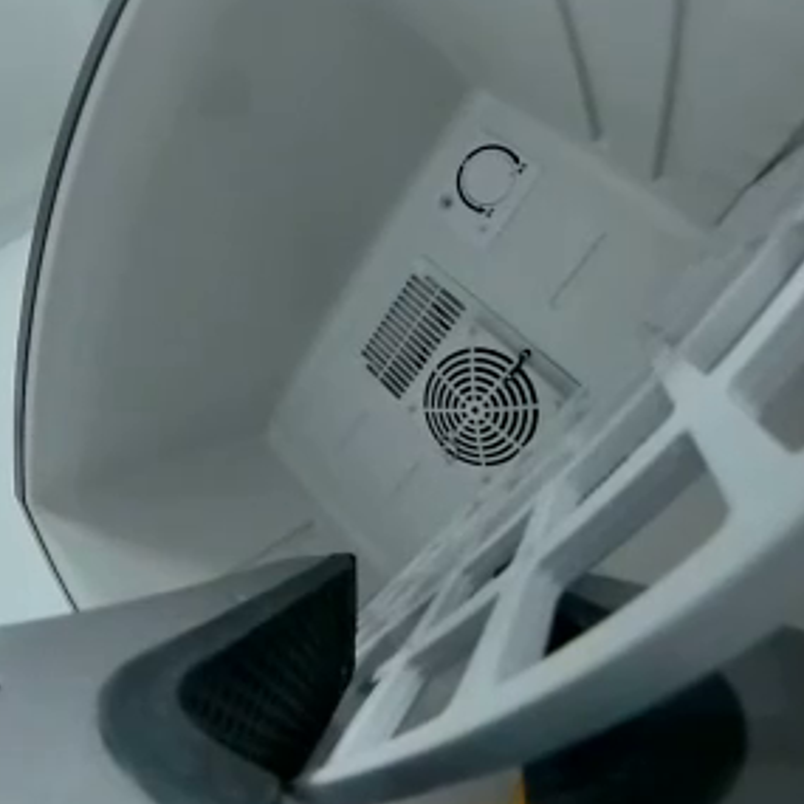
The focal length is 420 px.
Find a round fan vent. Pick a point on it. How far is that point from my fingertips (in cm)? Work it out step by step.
Where the fingertips would meet: at (404, 563), depth: about 10.7 cm
Round fan vent: at (480, 402), depth: about 27.1 cm
Forward = object depth - fingertip depth = 27.1 - 10.7 = 16.4 cm
Right of the fingertips: about 3.9 cm
Down from the fingertips: about -2.8 cm
Straight-line distance = sqrt(forward^2 + right^2 + down^2) = sqrt(16.4^2 + 3.9^2 + (-2.8)^2) = 17.1 cm
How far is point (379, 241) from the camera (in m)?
0.299
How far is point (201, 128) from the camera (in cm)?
15.6
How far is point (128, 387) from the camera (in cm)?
21.9
